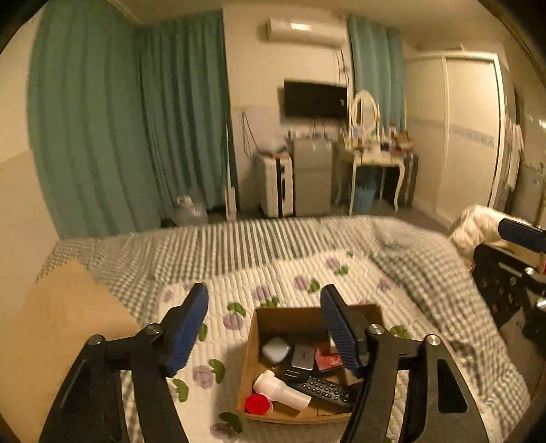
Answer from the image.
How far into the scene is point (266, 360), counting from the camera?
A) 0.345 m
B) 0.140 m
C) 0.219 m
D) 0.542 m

A

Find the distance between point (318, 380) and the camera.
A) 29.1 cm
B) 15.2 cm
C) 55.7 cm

A

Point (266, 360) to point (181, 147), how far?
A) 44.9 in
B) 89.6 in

B

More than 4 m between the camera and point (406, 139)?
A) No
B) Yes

A

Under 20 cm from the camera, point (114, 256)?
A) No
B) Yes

A

